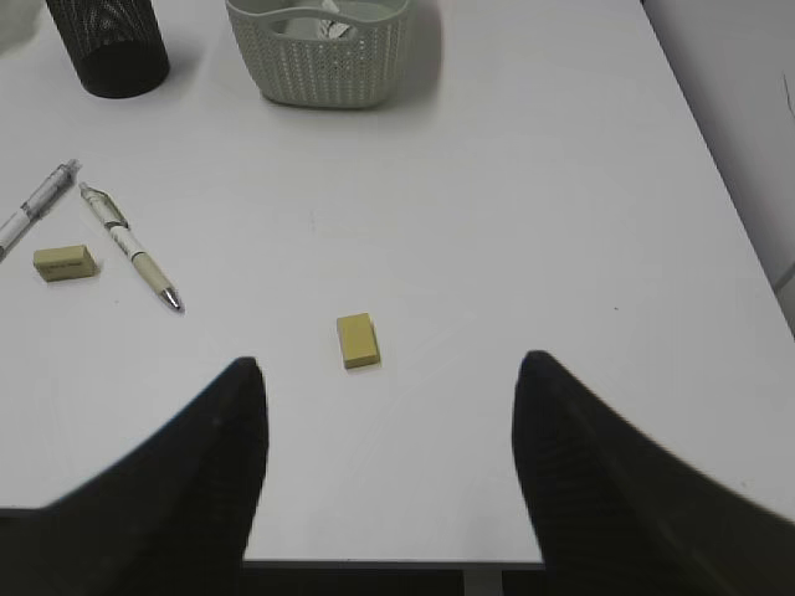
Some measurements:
- Before I do anything, I need to know how wide the eraser is. (in millimeters) A rough figure will do.
- Around 23 mm
- What is the real-world size of the eraser at its longest? (in millimeters) A rough figure will do.
- Around 34 mm
- Can you tell how far the eraser is from the camera? (in millimeters) A rough figure will do.
- Around 377 mm
